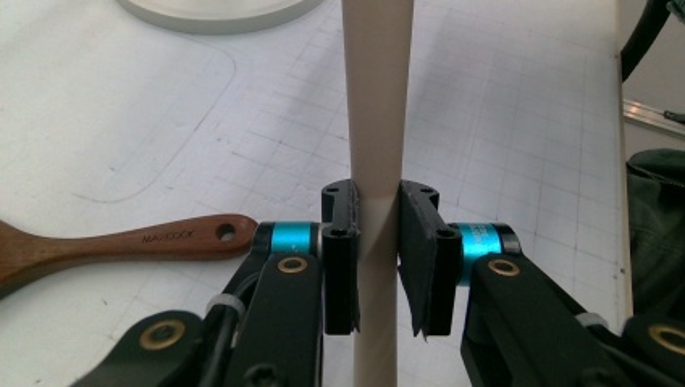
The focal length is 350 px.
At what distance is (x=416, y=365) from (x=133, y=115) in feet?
0.761

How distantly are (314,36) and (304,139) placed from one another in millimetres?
107

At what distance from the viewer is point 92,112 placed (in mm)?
234

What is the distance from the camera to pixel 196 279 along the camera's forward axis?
18.3 cm

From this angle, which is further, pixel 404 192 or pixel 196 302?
pixel 196 302

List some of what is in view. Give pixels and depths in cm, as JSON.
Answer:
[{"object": "dark wooden spoon", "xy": [121, 242], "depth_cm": 17.7}]

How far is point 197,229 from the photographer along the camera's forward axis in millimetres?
182

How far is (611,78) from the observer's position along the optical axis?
28.1cm

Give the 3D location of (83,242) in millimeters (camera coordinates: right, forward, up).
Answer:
(-131, 176, -25)

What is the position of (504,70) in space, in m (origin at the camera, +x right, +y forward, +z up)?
(0.129, 0.278, 0.098)

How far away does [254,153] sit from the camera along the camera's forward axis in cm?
22.4

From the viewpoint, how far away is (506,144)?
0.787ft

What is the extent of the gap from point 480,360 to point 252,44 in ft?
0.898

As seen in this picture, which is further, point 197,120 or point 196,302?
point 197,120

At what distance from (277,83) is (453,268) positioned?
0.219 metres

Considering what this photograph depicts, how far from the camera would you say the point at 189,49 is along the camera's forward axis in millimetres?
269

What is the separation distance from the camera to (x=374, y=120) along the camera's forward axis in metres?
0.086

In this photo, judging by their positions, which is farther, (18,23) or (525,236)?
(18,23)
